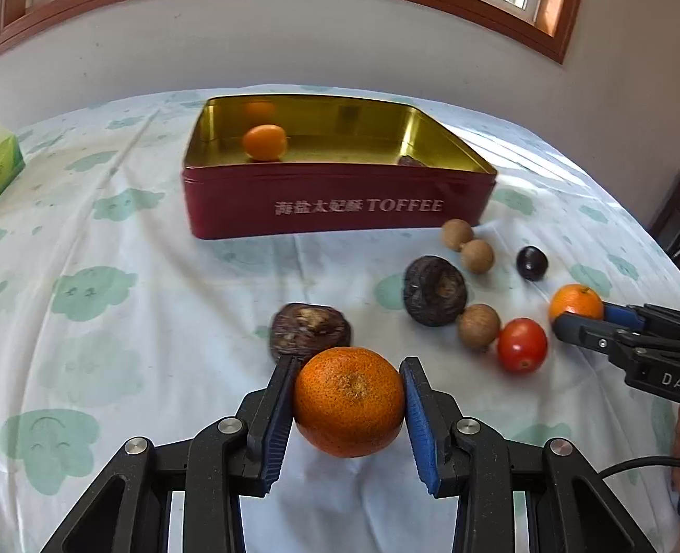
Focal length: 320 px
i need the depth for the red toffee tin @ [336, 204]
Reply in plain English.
Roughly 20.5 centimeters from the viewpoint.
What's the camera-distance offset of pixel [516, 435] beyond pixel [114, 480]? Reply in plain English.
Roughly 7.9 centimeters farther from the camera.
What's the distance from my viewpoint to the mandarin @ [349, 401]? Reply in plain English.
I'd say 9.6 centimeters.
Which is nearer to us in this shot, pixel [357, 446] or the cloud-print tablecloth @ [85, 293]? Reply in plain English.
Pixel [357, 446].
